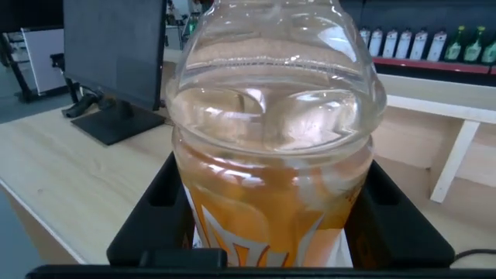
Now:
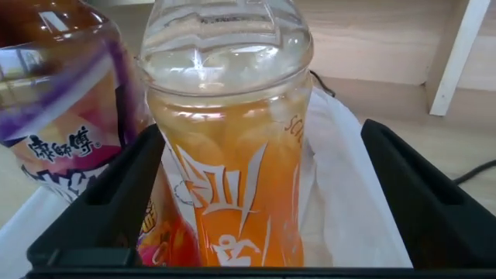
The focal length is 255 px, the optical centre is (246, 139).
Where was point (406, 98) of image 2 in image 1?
[413, 180]
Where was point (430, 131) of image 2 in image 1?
[429, 213]
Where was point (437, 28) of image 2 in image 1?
[440, 131]
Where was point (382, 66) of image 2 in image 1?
[395, 148]
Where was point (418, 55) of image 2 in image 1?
[424, 146]
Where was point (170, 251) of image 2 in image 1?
out of view
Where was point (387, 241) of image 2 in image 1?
out of view
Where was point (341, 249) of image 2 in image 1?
out of view
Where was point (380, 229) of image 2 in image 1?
out of view
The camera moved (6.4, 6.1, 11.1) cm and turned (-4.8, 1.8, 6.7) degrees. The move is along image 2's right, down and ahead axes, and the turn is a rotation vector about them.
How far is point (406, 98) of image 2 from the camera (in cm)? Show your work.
In image 1: (413, 180)
Lens distortion: small
Corrected for the turn = (413, 180) rotated by (4.8, -1.8, -6.7) degrees = (403, 139)
Disparity in y = 139 - 98 = 41 px
Pixels from centre = 139 - 139 = 0 px
Depth = (focal length * move down - pixels from centre * move ahead) / disparity = (255 * 6.1 - 0 * 11.1) / 41 = (1555.5 - 0) / 41 = 1555.5 / 41 = 37.9 cm
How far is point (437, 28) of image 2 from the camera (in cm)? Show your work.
In image 1: (440, 131)
Lens distortion: small
Corrected for the turn = (440, 131) rotated by (4.8, -1.8, -6.7) degrees = (426, 88)
Disparity in y = 88 - 28 = 60 px
Pixels from centre = 88 - 139 = -51 px
Depth = (focal length * move down - pixels from centre * move ahead) / disparity = (255 * 6.1 - (-51) * 11.1) / 60 = (1555.5 - (-566.1)) / 60 = 2121.6 / 60 = 35.4 cm
